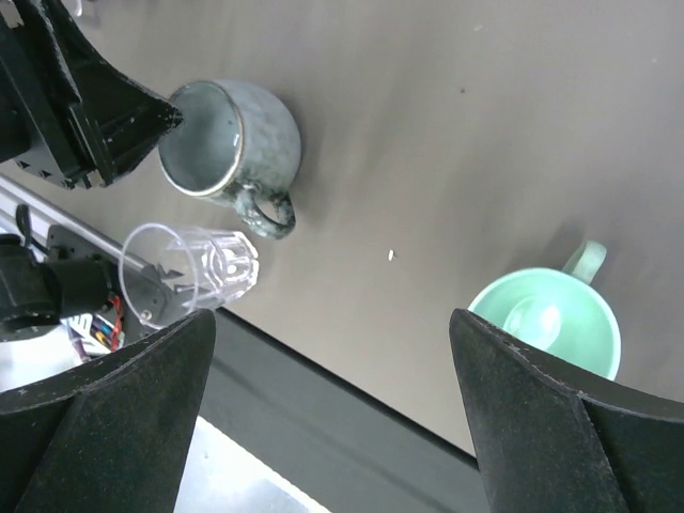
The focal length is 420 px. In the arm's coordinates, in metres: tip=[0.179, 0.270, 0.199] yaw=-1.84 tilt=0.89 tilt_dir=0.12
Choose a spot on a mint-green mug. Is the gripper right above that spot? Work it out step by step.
Mint-green mug: pixel (549, 309)
Going straight down, the gripper lands at: (439, 270)
Gap right in the picture ≈ 0.077 m
Gap up in the picture ≈ -0.023 m
Picture right, in the arm's axes = (cos(yaw), sin(yaw)) = (cos(-1.84), sin(-1.84)) = (-0.266, -0.964)
Picture up, in the arm's axes = (-sin(yaw), cos(yaw)) = (0.964, -0.266)
Move = gap right * picture right + gap up * picture up = 0.077 * (-0.266, -0.964) + (-0.023) * (0.964, -0.266) = (-0.043, -0.068) m
Goal = tip + move = (0.179, 0.270) + (-0.043, -0.068) = (0.136, 0.202) m
Length of the move = sqrt((-0.043)^2 + (-0.068)^2) = 0.080 m
Lined up (within 0.02 m)? 0.080 >= 0.02, so no
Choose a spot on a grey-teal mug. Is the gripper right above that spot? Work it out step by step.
Grey-teal mug: pixel (221, 157)
Going straight down, the gripper lands at: (439, 270)
Gap right in the picture ≈ -0.191 m
Gap up in the picture ≈ 0.095 m
Picture right, in the arm's axes = (cos(yaw), sin(yaw)) = (cos(-1.84), sin(-1.84)) = (-0.266, -0.964)
Picture up, in the arm's axes = (-sin(yaw), cos(yaw)) = (0.964, -0.266)
Move = gap right * picture right + gap up * picture up = -0.191 * (-0.266, -0.964) + 0.095 * (0.964, -0.266) = (0.142, 0.159) m
Goal = tip + move = (0.179, 0.270) + (0.142, 0.159) = (0.321, 0.429) m
Length of the move = sqrt(0.142^2 + 0.159^2) = 0.213 m
Lined up (within 0.02 m)? 0.213 >= 0.02, so no
